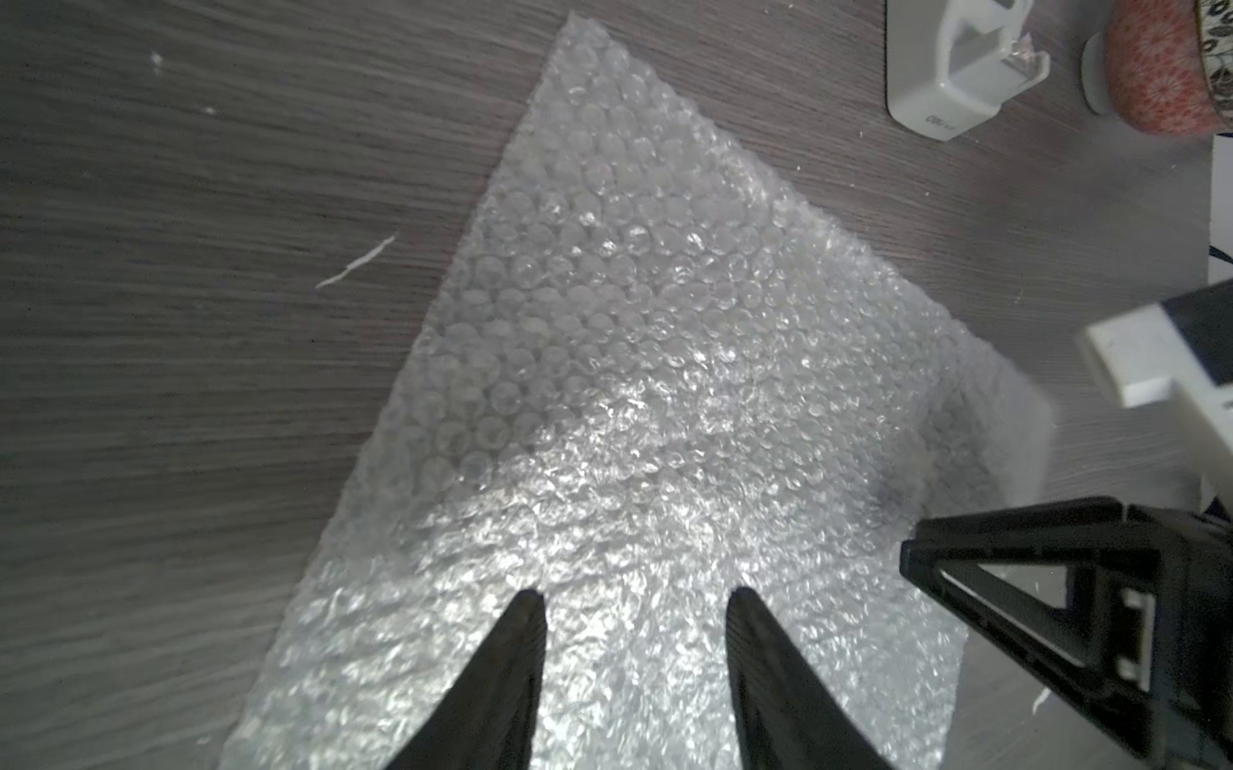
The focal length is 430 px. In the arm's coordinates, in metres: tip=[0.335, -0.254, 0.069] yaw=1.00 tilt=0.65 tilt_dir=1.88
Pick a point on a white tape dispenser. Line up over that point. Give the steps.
White tape dispenser: at (954, 74)
Spot straight below the gripper: (557, 542)
Error right in the picture ~ 0.162 m
Error up in the picture ~ 0.170 m
Picture right, in the arm's axes = (cos(yaw), sin(yaw)) = (cos(1.00), sin(1.00)) = (0.540, 0.841)
Picture up, in the arm's axes = (-sin(yaw), cos(yaw)) = (-0.841, 0.540)
Move = error right * picture right + error up * picture up = 0.162 * (0.540, 0.841) + 0.170 * (-0.841, 0.540) = (-0.055, 0.228) m
New position = tip + move = (0.335, -0.254) + (-0.055, 0.228) = (0.280, -0.026) m
Length of the move = sqrt((-0.055)**2 + 0.228**2) = 0.235 m
Lined up already (within 0.02 m)? 0.235 >= 0.02, so no
